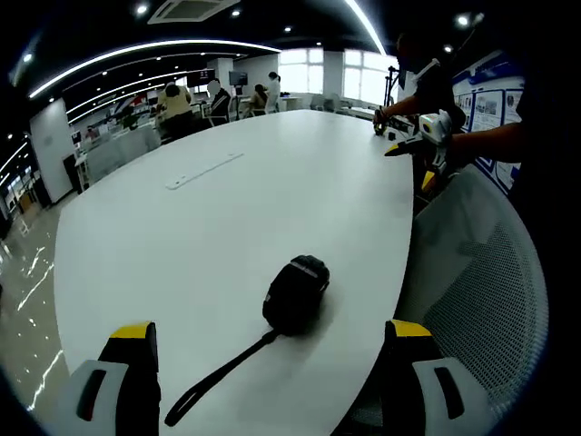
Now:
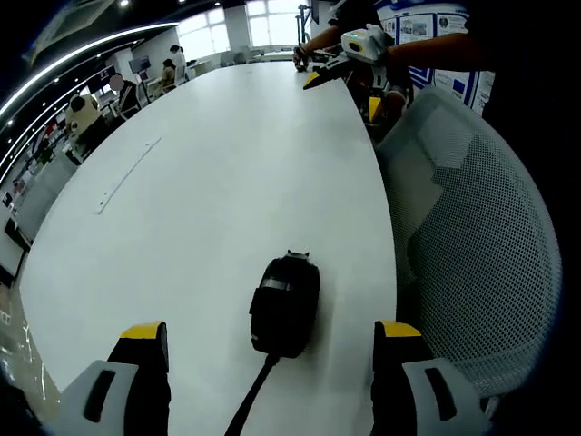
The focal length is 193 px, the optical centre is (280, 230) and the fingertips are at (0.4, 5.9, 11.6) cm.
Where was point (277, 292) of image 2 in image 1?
[298, 272]
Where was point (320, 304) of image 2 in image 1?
[325, 308]
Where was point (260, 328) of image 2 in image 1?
[275, 297]
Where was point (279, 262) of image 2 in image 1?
[302, 257]
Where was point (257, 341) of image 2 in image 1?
[267, 305]
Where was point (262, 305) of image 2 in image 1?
[283, 279]
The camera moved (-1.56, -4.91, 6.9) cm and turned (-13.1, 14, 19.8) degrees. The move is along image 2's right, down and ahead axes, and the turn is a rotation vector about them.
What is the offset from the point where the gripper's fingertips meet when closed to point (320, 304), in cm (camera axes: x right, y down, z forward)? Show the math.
In image 1: (325, 308)
Lens distortion: small
Without the rotation = (325, 308) rotated by (13.1, -14, -19.8) degrees = (291, 249)
Shift in y = 249 - 304 = -55 px
Pixels from centre = 249 - 230 = 19 px
Depth = (focal length * move down - pixels from centre * move ahead) / shift = (193 * (-4.91) - 19 * 6.9) / (-55) = (-947.63 - 131.1) / (-55) = -1078.73 / (-55) = 19.6 cm
Right of the camera ~ 4.3 cm
Down from the camera ~ 8.1 cm
From the fingertips = (right, down, depth) - fingertips = (4.3, 8.1, 19.6) - (0.4, 5.9, 11.6) = (3.9, 2.2, 8.0) cm
Would the fingertips close on that exact spot? no
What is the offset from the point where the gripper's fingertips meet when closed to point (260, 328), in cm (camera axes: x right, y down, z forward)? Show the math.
In image 1: (275, 297)
Lens distortion: too large to triangulate
Depth ~ 12.5 cm
Right of the camera ~ -1.4 cm
Down from the camera ~ 7.0 cm
From the fingertips = (right, down, depth) - fingertips = (-1.4, 7.0, 12.5) - (0.4, 5.9, 11.6) = (-1.8, 1.1, 0.9) cm
Would the fingertips close on that exact spot? maybe
